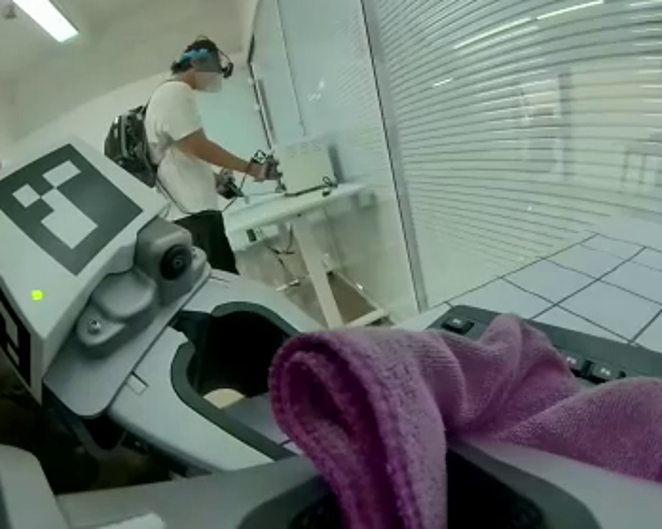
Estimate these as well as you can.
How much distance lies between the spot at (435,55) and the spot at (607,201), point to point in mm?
562
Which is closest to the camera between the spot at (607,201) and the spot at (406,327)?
spot at (406,327)
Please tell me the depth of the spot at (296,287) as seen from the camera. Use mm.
2281
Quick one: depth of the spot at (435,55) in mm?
631
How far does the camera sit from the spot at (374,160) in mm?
1093
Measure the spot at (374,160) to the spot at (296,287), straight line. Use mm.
1388
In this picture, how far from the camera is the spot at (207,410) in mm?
116
